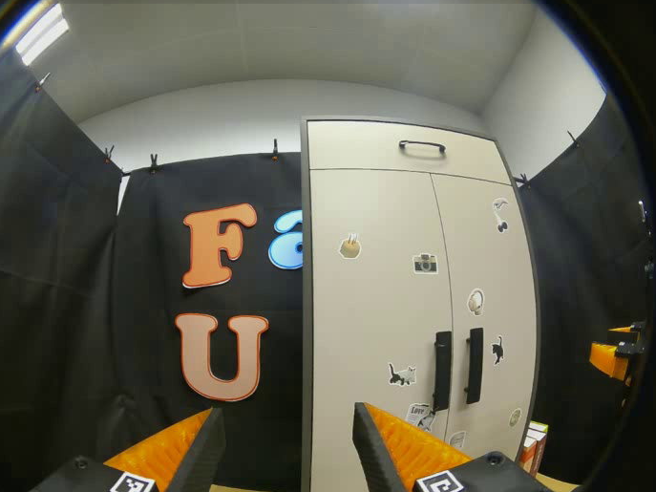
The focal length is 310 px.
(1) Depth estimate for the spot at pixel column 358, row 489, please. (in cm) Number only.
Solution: 38.7
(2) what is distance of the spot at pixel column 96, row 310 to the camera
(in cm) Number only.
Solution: 94.7
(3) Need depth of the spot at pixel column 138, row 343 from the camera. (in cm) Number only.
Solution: 100.2
